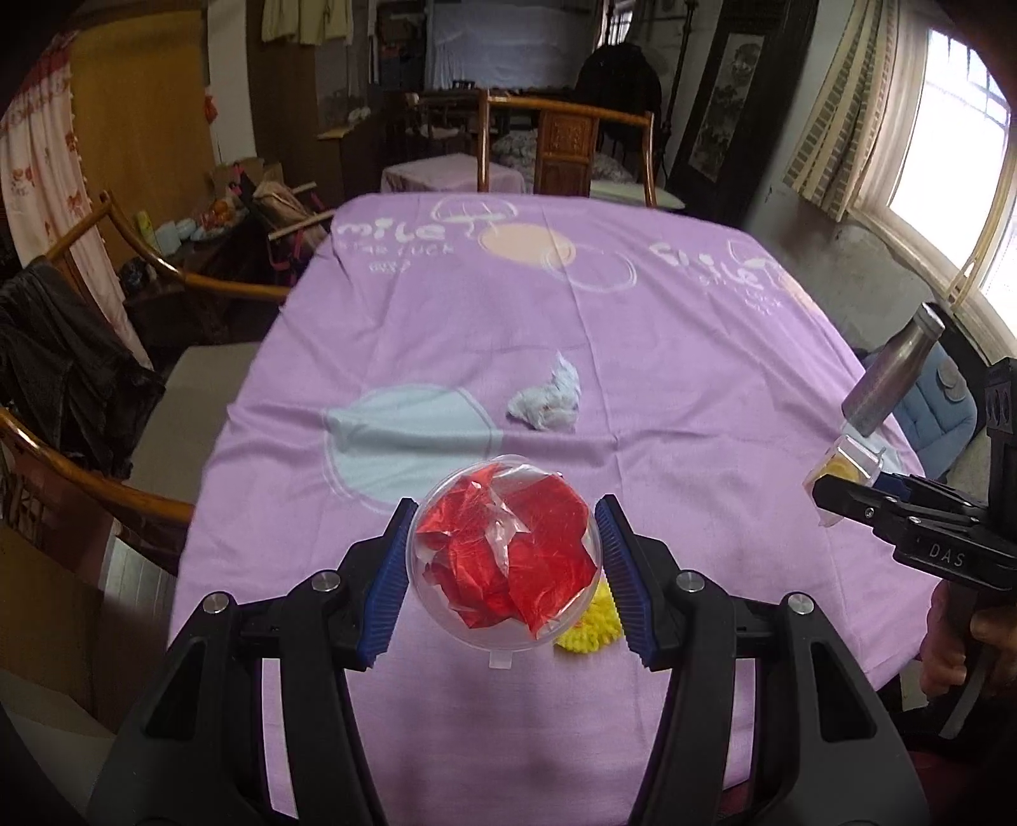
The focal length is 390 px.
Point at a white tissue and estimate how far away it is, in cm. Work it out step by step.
Pixel: (548, 405)
Opposite edges: (536, 385), (574, 423)
Apparent size = √((574 - 536)² + (423 - 385)²) = 54 px
Physical size ≈ 4.8 cm
Depth = focal length × physical size / apparent size = 390 × 4.8 / 54 = 34.7 cm
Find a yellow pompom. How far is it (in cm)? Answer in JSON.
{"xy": [598, 626], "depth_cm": 22.0}
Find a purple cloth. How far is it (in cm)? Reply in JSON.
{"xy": [432, 305], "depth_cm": 46.2}
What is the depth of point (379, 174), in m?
2.36
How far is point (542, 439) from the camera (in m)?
0.33
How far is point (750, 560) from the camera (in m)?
0.28
